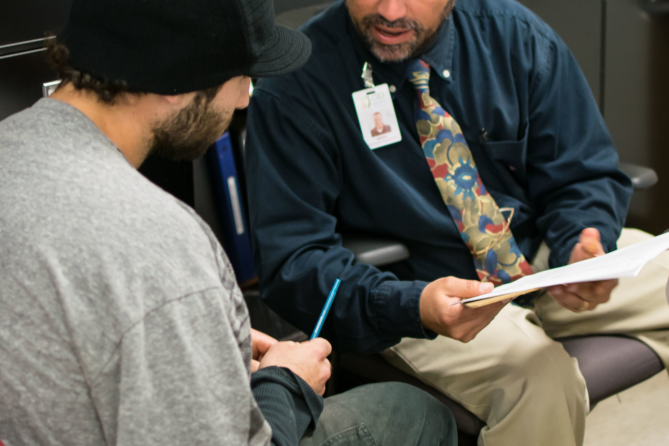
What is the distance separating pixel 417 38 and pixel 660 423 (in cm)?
127

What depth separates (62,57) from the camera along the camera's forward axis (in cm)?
116

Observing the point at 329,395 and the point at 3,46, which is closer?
the point at 3,46

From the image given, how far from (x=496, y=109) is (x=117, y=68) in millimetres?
922

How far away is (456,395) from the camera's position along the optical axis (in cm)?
167

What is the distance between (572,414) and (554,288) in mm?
198

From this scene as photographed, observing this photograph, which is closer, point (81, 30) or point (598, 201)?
point (81, 30)

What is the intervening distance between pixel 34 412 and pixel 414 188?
3.19 ft

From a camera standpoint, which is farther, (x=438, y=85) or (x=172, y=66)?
(x=438, y=85)

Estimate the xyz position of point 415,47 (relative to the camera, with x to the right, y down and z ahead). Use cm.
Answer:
(14, -31, 182)

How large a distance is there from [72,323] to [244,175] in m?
1.47

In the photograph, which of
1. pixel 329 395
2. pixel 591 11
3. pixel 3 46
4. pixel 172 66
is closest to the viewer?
pixel 172 66

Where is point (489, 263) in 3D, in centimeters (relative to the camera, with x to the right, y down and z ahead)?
(27, 7, 182)

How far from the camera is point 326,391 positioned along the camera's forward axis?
7.06 feet

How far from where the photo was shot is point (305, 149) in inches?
69.6

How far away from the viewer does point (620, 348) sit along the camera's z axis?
5.86 ft

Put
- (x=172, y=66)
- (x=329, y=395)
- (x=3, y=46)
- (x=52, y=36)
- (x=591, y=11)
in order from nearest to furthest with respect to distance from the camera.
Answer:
1. (x=172, y=66)
2. (x=52, y=36)
3. (x=3, y=46)
4. (x=329, y=395)
5. (x=591, y=11)

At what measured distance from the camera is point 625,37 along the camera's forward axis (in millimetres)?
3047

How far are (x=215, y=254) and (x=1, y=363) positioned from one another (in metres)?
0.24

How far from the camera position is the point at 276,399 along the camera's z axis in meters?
1.22

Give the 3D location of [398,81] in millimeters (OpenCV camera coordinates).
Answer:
(114, -249, 1826)

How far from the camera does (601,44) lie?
117 inches

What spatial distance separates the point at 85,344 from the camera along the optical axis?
0.97m
